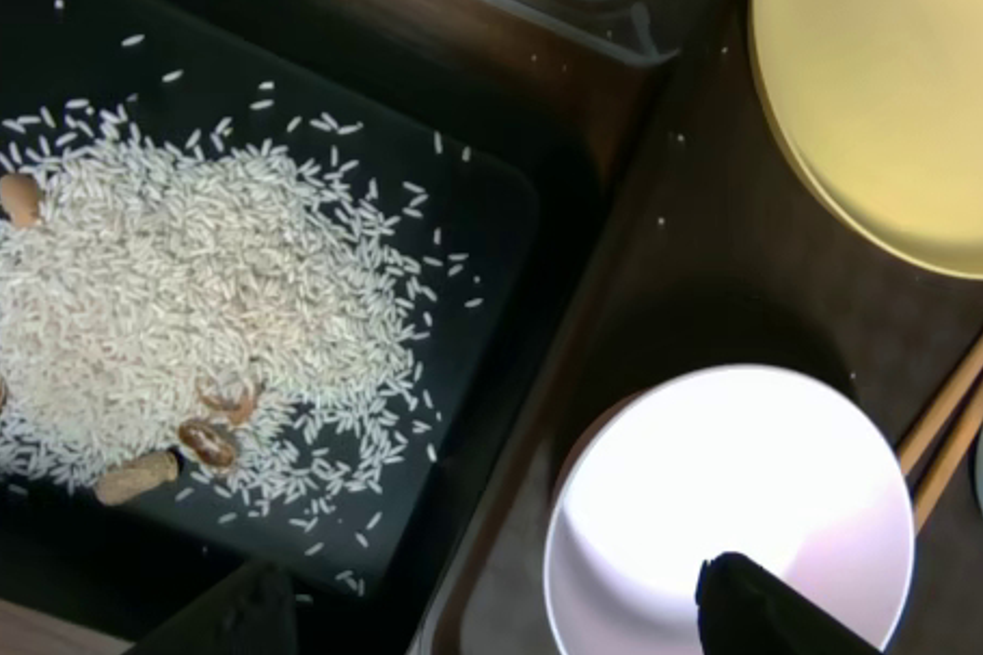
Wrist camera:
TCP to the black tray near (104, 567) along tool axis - 9.6 centimetres.
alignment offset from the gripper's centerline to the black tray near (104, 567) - Left 12.2 centimetres; down 8.8 centimetres.
